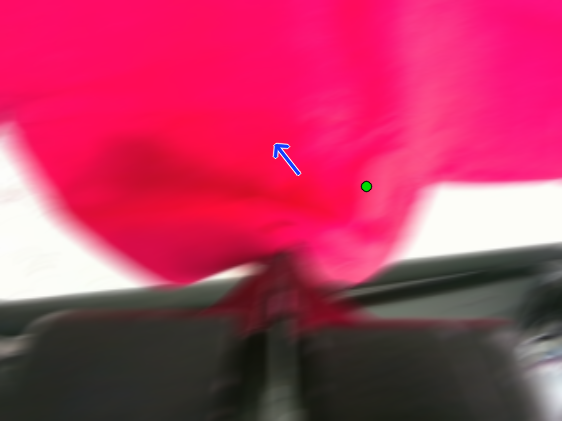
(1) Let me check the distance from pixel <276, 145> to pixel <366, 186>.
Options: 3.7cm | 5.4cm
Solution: 5.4cm
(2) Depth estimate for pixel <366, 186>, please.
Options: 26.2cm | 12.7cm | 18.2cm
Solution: 18.2cm
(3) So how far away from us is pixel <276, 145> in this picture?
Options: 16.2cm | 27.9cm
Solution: 16.2cm
